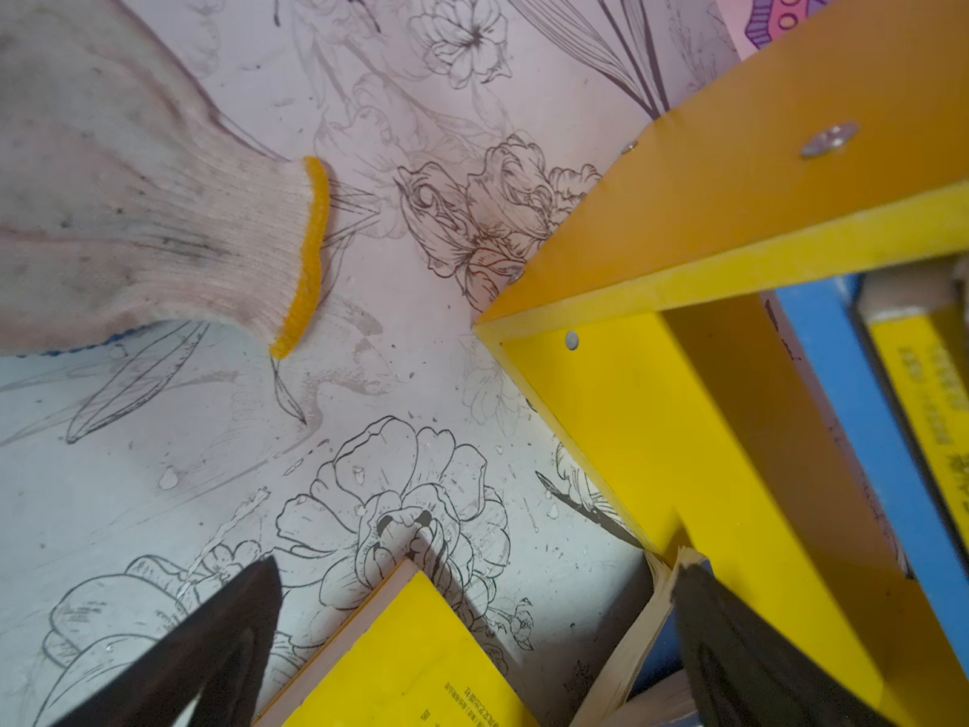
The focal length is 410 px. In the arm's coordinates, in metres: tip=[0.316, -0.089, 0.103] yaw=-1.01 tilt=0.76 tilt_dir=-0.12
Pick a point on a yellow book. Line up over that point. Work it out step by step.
Yellow book: at (911, 311)
Where the gripper would land: (367, 500)
Gap right in the image ≈ 0.059 m
Gap up in the image ≈ 0.056 m
Image right, in the arm's axes = (cos(yaw), sin(yaw)) = (cos(-1.01), sin(-1.01)) = (0.532, -0.847)
Image up, in the arm's axes = (-sin(yaw), cos(yaw)) = (0.847, 0.532)
Move = gap right · image right + gap up · image up = 0.059 · (0.532, -0.847) + 0.056 · (0.847, 0.532) = (0.079, -0.020) m
New position = tip + move = (0.316, -0.089) + (0.079, -0.020) = (0.395, -0.109) m
Distance to move = √(0.079² + (-0.020)²) = 0.081 m
Lined up before moving (within 0.02 m)? 0.081 ≥ 0.02, so no
